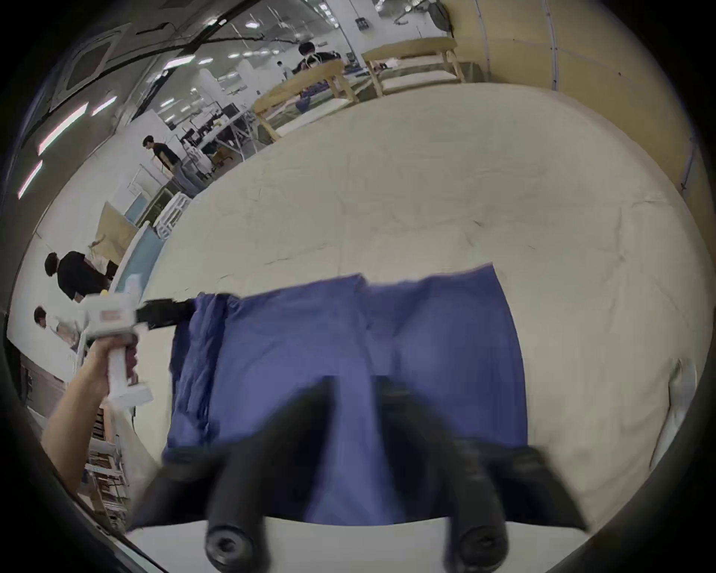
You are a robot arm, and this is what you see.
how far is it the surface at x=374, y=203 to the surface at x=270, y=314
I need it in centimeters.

approximately 21.3 cm

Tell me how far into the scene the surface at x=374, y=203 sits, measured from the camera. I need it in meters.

approximately 0.290 m

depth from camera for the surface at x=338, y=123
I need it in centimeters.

approximately 55.5 cm

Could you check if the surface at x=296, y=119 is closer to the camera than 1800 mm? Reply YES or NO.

YES

